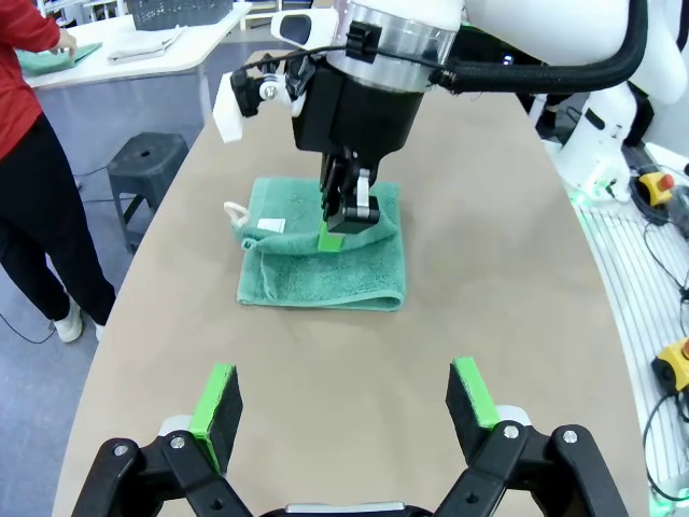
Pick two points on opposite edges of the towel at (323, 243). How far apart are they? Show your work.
Physical span ≈ 18.5 cm
Edge pixels: (241, 240), (403, 246)
Apparent span = √((403 − 241)² + (246 − 240)²) = 162 px
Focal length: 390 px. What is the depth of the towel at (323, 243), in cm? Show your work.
Depth = focal length × physical span / apparent span = 390 × 18.5 / 162 = 44.5 cm
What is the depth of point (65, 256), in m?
0.856
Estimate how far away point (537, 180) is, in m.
0.566
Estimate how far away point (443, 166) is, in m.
0.562
